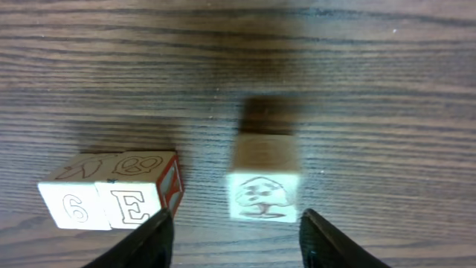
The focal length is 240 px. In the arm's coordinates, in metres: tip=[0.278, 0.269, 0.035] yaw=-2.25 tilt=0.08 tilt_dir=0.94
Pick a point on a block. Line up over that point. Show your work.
Block: pixel (263, 177)
Where the gripper would land: (237, 202)
Error right in the image ~ 0.011 m
Error up in the image ~ 0.013 m
Image right, in the arm's axes = (cos(yaw), sin(yaw)) = (cos(-2.25), sin(-2.25)) = (-0.628, -0.778)
Image up, in the arm's axes = (-sin(yaw), cos(yaw)) = (0.778, -0.628)
Move = error right * image right + error up * image up = 0.011 * (-0.628, -0.778) + 0.013 * (0.778, -0.628) = (0.003, -0.017) m
Goal = tip + move = (0.278, 0.269) + (0.003, -0.017) = (0.281, 0.252) m
Length of the move = sqrt(0.003**2 + (-0.017)**2) = 0.017 m
Already lined up (within 0.02 m)? 0.017 < 0.02, so yes
